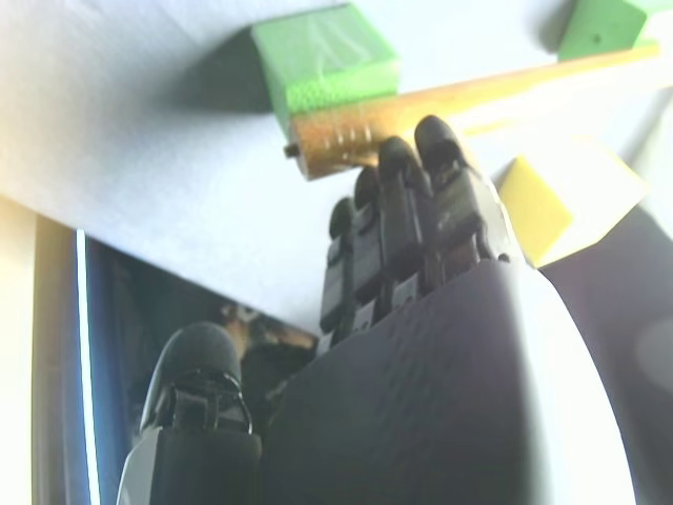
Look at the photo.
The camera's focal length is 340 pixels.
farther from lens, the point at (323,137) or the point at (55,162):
the point at (55,162)
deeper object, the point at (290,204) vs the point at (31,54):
the point at (290,204)
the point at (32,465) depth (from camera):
337 millimeters
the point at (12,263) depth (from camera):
430 millimeters
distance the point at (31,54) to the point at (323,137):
142 millimeters
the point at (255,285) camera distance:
402 millimeters
